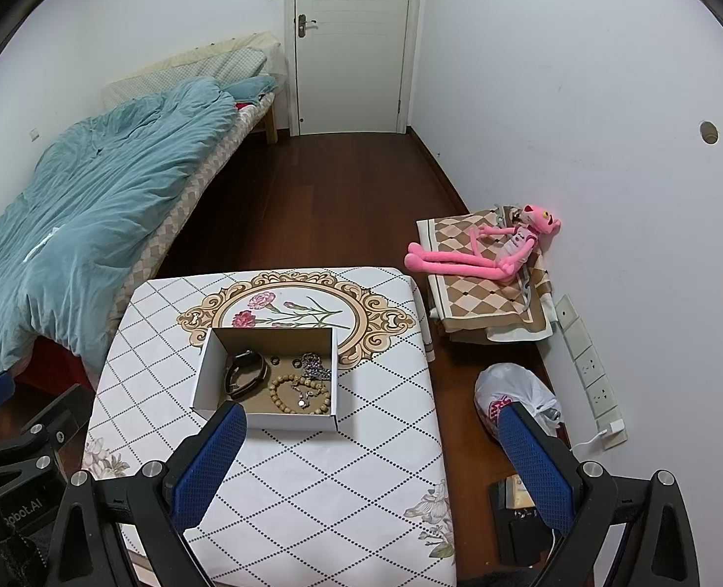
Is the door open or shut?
shut
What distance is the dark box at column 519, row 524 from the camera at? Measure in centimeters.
54.1
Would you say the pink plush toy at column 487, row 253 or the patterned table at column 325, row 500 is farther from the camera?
pink plush toy
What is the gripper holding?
nothing
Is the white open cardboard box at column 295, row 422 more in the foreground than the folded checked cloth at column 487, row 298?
Yes.
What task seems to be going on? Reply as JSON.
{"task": "handling jewelry in a box on a table", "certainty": "low"}
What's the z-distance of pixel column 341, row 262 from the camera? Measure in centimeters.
121.1
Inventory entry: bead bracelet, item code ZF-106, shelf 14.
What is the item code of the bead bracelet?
The bead bracelet's item code is ZF-106.
